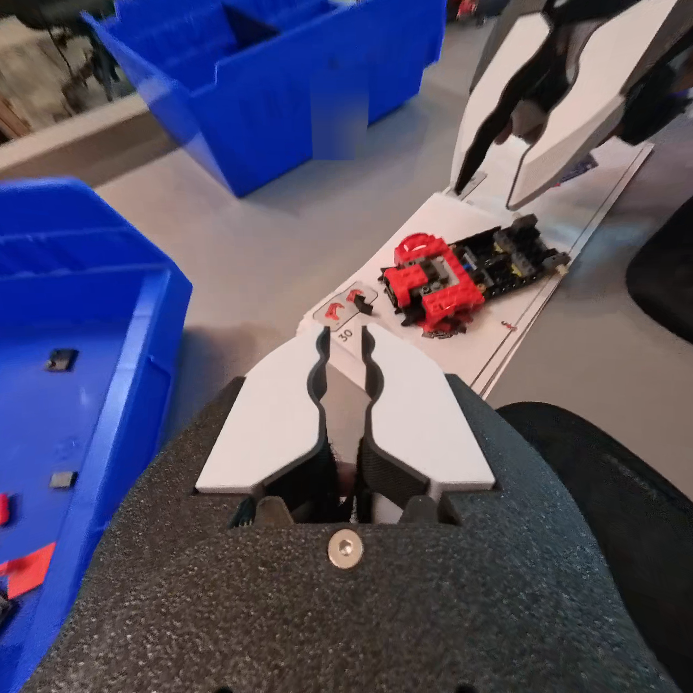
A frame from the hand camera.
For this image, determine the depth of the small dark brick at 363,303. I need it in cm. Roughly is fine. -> It's 22 centimeters away.
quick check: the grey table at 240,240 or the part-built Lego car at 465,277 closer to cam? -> the part-built Lego car
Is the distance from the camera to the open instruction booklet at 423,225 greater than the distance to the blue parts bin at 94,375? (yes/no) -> yes
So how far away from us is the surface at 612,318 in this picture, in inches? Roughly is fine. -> Maybe 8 inches.
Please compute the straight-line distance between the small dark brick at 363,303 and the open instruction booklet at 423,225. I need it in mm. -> Somewhere around 103 millimeters.
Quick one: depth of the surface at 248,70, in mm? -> The depth is 222 millimeters.
